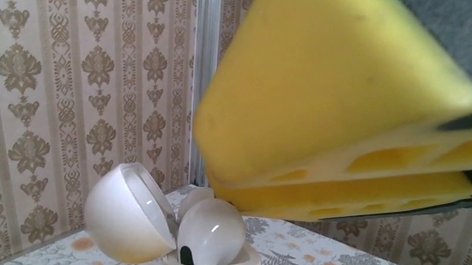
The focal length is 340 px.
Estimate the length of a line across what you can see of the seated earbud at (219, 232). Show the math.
Actual size ≈ 1.5 cm
Endpoints: (178, 232), (245, 232)
Size in pixels = 245 - 178 = 67 px
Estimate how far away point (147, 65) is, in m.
0.700
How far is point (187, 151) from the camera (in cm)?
88.0
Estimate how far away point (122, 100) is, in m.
0.675
